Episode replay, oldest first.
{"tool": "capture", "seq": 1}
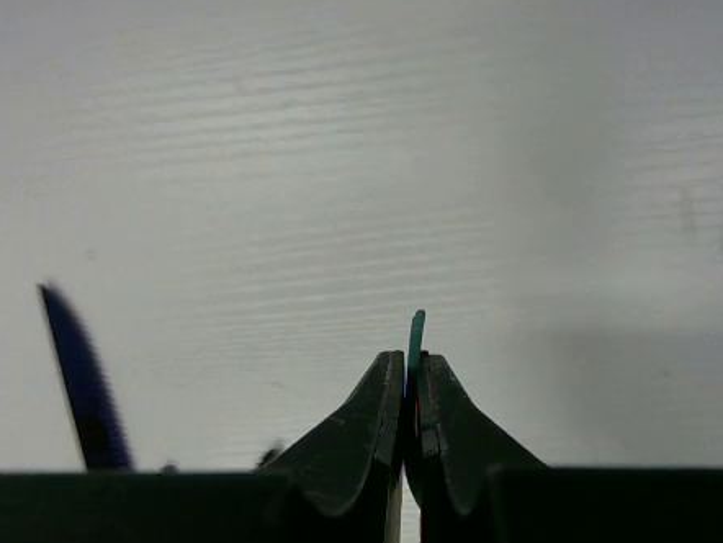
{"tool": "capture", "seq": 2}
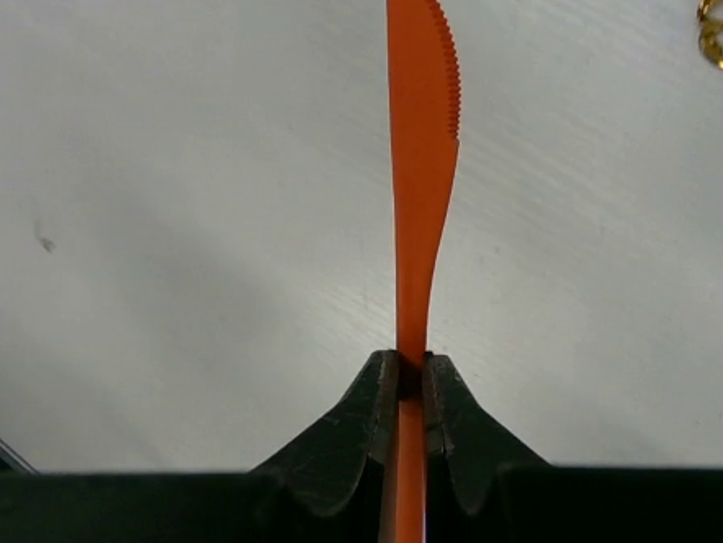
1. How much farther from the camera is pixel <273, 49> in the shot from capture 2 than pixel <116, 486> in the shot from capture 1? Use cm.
25.7 centimetres
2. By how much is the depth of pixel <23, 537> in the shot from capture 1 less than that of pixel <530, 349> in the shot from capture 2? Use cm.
22.9 centimetres
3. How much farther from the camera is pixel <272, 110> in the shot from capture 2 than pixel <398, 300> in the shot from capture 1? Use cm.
8.9 centimetres
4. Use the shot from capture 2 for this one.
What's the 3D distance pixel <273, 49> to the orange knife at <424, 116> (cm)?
around 19.5 centimetres
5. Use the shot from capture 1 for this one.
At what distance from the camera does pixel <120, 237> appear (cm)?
around 23.6 centimetres
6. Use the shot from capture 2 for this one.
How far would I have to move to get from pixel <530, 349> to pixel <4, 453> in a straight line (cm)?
around 34.1 centimetres
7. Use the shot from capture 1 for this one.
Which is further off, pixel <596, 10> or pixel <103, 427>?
pixel <103, 427>
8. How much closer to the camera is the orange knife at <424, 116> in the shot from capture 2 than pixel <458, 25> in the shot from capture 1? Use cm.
7.0 centimetres
